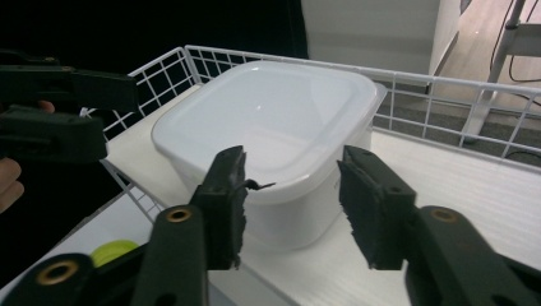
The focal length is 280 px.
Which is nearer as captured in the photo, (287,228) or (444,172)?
(287,228)

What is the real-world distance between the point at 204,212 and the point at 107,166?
27.2 centimetres

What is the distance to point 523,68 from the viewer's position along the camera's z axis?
1.537 metres

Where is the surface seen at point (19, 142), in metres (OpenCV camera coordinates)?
(-0.134, -0.006, 0.147)

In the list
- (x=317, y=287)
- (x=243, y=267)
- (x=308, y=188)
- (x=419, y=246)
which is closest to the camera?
(x=419, y=246)

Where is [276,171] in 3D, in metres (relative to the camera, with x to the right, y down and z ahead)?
(0.003, 0.009, 0.130)

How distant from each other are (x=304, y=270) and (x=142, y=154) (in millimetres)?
197

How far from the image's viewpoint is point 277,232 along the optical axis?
0.151 meters

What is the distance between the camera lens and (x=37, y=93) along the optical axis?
0.617ft

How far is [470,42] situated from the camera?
6.012 ft

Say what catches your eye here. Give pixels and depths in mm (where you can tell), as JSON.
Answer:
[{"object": "bowl", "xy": [114, 250]}, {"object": "container", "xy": [274, 120], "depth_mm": 164}]

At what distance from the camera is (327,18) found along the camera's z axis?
5.436 ft

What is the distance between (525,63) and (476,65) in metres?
0.229

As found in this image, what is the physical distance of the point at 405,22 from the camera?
4.726 feet

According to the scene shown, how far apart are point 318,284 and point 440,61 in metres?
1.893

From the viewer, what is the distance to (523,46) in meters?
1.179

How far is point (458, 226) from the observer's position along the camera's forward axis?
2.44 inches

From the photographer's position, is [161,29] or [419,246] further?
[161,29]
